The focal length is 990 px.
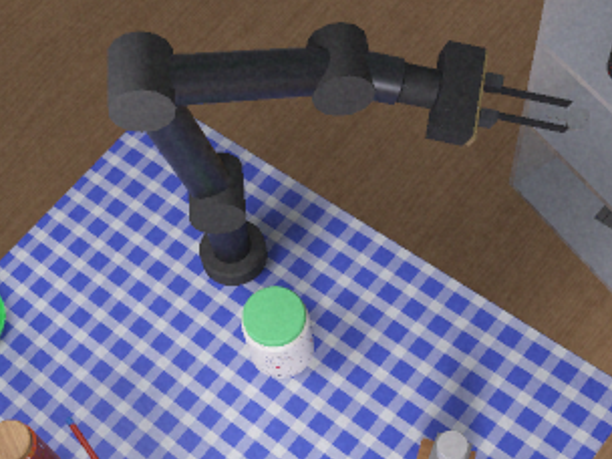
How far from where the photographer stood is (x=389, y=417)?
4.237ft

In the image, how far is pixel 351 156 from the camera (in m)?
2.390

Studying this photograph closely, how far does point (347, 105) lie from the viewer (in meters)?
1.179

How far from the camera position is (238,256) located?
1374 mm
